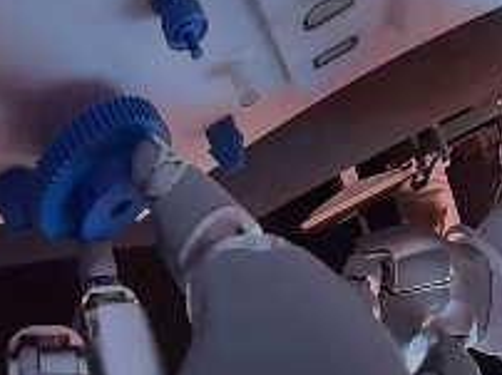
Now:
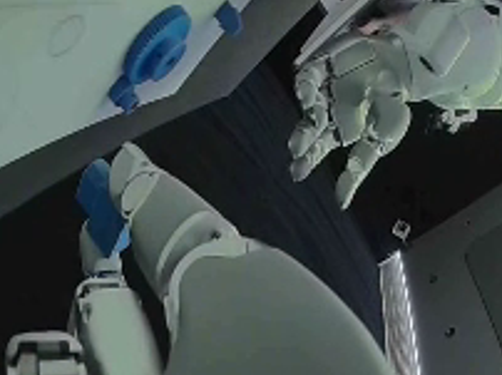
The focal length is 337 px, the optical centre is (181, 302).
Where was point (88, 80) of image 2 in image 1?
out of view
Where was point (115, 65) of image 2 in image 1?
out of view
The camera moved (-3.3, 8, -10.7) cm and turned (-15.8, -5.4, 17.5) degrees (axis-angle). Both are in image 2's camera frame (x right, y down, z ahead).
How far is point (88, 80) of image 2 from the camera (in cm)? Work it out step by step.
Match in image 1: out of view, so can't triangulate
Depth ~ 20.4 cm
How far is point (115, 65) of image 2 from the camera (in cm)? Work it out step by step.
Match in image 1: out of view, so can't triangulate
Depth ~ 21.7 cm
